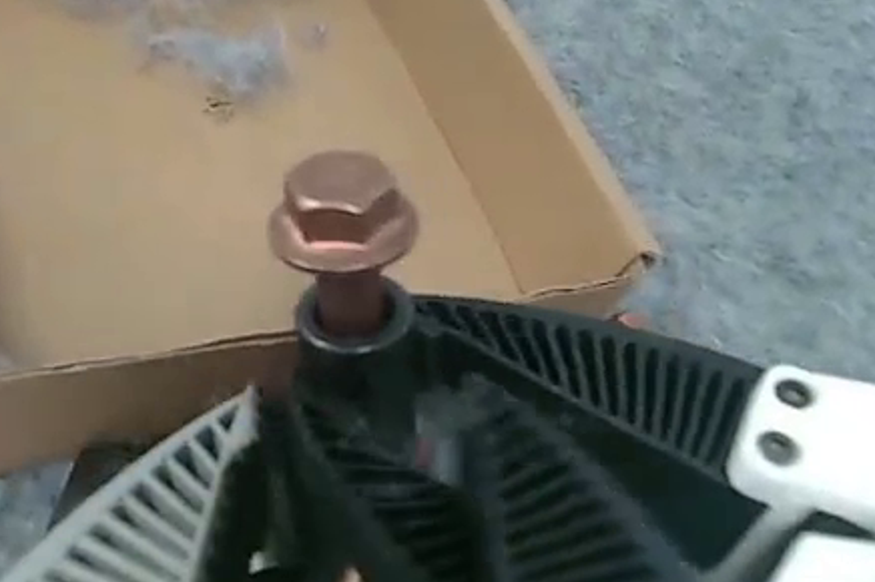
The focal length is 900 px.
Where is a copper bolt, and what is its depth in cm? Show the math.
Position in the image: (346, 223)
Edges: (302, 270), (408, 201)
Size in pixels = √((408 − 302)² + (270 − 201)²) = 126 px
Real size ≈ 1.6 cm
Depth = focal length × real size ÷ size in pixels = 900 × 1.6 ÷ 126 = 11.4 cm
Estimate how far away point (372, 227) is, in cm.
11.1
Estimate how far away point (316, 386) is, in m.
0.124
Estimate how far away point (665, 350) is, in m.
0.140
